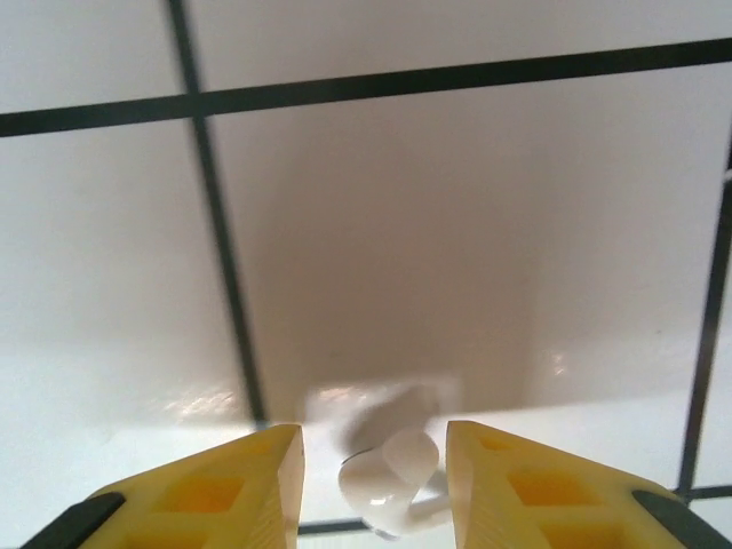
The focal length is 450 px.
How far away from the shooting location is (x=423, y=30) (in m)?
0.077

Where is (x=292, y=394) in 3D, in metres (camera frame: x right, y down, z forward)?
(-0.016, 0.025, 0.099)

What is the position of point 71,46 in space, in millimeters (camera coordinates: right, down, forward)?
(-50, -40, 77)

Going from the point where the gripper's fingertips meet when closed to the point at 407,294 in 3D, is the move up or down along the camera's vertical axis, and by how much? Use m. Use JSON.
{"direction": "up", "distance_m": 0.031}

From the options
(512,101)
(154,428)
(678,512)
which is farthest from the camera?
(154,428)

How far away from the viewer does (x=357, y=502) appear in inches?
3.79

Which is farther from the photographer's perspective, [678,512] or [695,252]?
[695,252]

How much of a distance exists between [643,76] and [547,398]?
0.220 ft

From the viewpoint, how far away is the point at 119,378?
9.7cm

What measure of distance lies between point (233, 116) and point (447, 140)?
3.9 centimetres

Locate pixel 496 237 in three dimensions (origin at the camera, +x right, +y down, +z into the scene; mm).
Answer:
(26, -8, 89)

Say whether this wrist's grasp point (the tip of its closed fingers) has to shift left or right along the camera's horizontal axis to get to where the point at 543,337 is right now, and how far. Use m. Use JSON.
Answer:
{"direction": "right", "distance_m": 0.036}

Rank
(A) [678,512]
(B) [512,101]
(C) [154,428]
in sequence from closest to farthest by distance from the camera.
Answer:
(A) [678,512]
(B) [512,101]
(C) [154,428]

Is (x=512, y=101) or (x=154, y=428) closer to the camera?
(x=512, y=101)

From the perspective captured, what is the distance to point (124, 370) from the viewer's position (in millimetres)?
97

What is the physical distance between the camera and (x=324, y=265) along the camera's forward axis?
3.55 inches

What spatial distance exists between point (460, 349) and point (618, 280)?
0.115 ft

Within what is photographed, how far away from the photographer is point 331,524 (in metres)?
0.111

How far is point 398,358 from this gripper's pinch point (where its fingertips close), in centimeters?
1.9

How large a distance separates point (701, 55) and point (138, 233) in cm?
10.8

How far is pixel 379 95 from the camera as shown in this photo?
0.263ft

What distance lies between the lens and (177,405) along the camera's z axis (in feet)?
0.327

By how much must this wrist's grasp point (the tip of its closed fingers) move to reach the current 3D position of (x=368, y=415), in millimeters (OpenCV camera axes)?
(-1, -4, 8)

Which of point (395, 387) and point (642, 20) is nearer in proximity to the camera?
point (642, 20)

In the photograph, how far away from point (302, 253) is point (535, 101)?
0.169 ft

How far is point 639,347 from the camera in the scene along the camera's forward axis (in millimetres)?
97
